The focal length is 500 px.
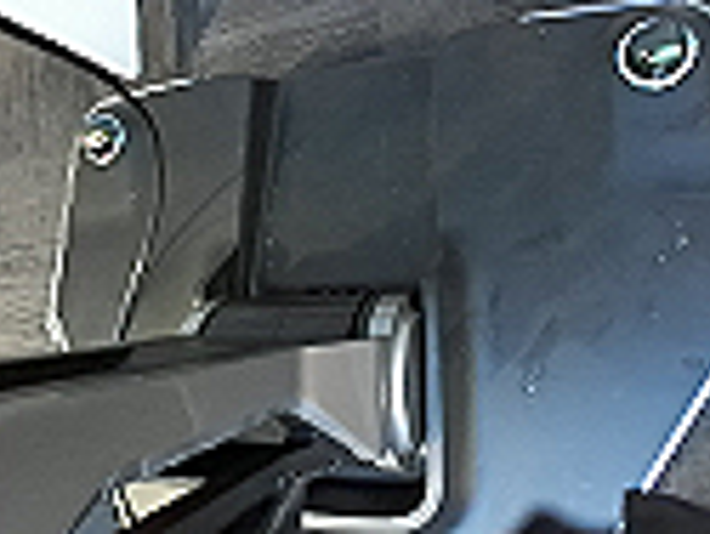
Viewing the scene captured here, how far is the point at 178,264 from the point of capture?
0.508m

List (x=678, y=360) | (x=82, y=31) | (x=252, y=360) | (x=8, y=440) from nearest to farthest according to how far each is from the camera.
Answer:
(x=8, y=440) → (x=252, y=360) → (x=678, y=360) → (x=82, y=31)

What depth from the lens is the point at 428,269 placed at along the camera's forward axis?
0.408m

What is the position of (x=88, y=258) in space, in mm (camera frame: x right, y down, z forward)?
(-288, -9, 553)

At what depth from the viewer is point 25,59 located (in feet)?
3.289

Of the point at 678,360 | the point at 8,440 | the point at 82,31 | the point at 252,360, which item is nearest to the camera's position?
the point at 8,440

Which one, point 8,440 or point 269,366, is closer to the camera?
point 8,440

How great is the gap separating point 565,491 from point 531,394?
7.1 cm

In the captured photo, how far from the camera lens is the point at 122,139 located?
1.820 ft

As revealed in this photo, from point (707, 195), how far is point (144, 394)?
389 mm

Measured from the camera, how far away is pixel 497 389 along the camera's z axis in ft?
1.233

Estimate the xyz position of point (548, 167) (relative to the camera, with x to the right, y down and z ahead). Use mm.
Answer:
(157, -81, 394)

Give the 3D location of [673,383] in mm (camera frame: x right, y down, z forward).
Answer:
(225, 82, 336)

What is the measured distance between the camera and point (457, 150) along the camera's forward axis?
1.394 ft

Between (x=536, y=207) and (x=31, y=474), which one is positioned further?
(x=536, y=207)

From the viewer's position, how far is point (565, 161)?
0.390 m

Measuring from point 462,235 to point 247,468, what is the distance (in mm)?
256

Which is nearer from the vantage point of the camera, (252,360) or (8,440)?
(8,440)

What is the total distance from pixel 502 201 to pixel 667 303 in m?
0.144

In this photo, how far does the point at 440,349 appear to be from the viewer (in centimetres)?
38.7

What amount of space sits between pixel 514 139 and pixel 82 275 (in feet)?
1.527

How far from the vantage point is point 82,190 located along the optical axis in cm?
57.1

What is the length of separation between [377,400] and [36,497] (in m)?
0.210
